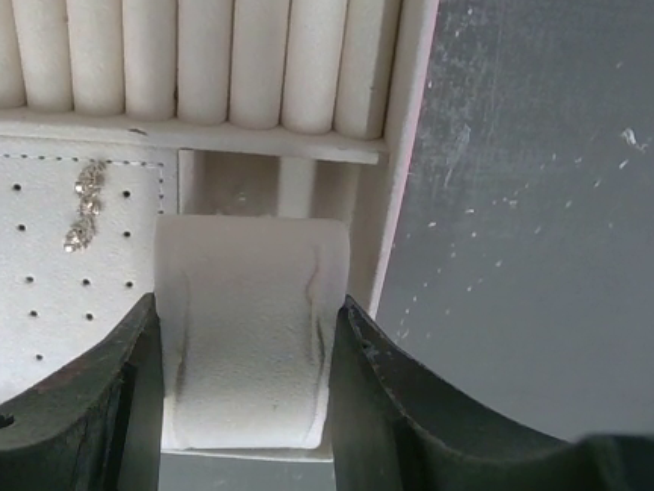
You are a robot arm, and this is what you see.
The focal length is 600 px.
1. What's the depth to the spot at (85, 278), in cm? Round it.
About 16 centimeters.
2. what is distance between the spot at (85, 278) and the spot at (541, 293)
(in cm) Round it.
About 20 centimeters.
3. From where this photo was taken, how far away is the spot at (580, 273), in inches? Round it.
About 11 inches.
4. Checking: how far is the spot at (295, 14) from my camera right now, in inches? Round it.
About 6 inches.
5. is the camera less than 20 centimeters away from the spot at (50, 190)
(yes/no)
Yes.
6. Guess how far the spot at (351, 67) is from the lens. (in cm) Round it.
About 15 centimeters.
